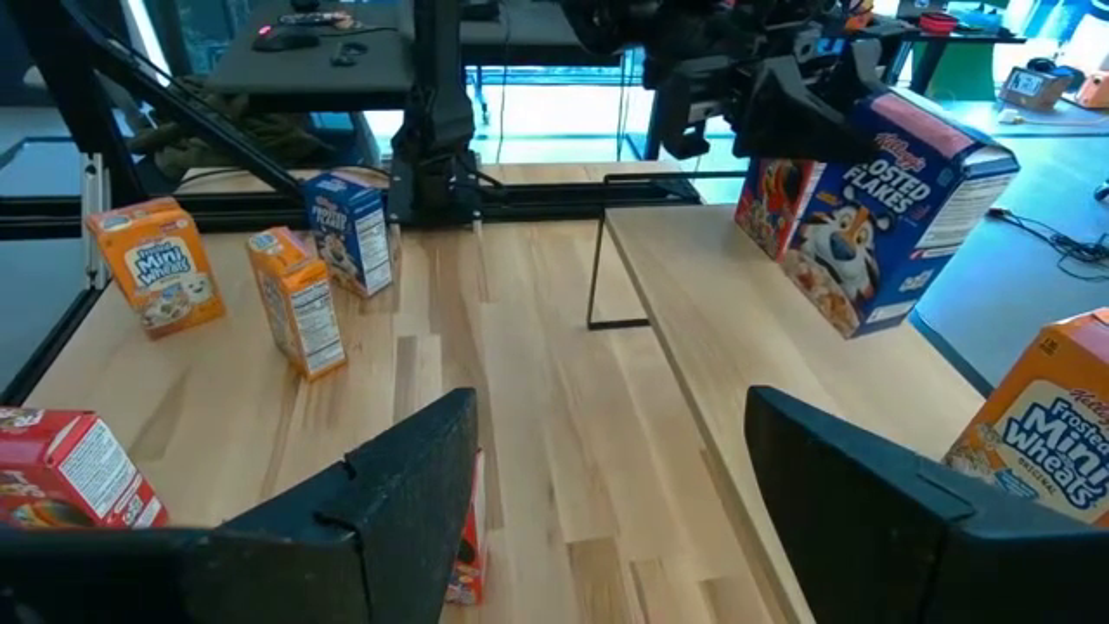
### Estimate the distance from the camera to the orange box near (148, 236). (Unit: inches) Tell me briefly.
Looks like 20.1 inches.

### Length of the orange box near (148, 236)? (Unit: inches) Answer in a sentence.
That's around 5.2 inches.

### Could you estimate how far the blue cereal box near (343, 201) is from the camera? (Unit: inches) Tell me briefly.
Approximately 22.2 inches.

